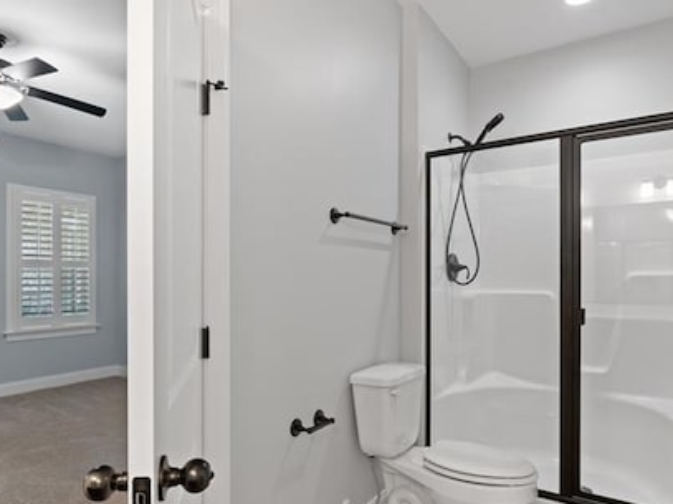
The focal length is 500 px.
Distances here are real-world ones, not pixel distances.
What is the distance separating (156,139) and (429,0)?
7.77 feet

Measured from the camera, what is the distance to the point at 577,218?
7.74 ft

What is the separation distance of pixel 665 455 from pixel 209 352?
2.24 metres

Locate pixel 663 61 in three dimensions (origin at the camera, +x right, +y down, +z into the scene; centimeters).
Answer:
(187, -108, 299)

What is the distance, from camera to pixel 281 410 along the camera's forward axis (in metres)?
1.71

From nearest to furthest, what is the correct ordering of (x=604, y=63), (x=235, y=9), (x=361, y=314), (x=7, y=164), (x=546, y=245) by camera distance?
1. (x=235, y=9)
2. (x=361, y=314)
3. (x=546, y=245)
4. (x=604, y=63)
5. (x=7, y=164)

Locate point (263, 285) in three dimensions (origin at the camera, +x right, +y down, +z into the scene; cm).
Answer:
(-25, 11, 165)

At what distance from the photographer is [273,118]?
1.74 meters

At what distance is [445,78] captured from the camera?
3.10 m

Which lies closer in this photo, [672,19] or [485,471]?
[485,471]

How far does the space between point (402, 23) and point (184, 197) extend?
2.09 m

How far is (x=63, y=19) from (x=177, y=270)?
101 inches

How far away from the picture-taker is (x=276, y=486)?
1.68 m

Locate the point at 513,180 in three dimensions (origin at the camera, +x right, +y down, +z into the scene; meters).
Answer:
(0.97, -0.38, 2.79)

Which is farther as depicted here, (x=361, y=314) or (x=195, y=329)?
(x=361, y=314)

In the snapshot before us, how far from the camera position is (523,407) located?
264cm

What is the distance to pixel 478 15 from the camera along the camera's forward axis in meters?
2.87

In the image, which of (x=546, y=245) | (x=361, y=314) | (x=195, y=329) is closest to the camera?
(x=195, y=329)

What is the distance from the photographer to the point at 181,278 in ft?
3.30

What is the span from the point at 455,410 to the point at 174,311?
2.15m

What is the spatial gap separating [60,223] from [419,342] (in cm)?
439

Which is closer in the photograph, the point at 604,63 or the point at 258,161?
the point at 258,161

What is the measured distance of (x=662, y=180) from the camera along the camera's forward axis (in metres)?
2.37
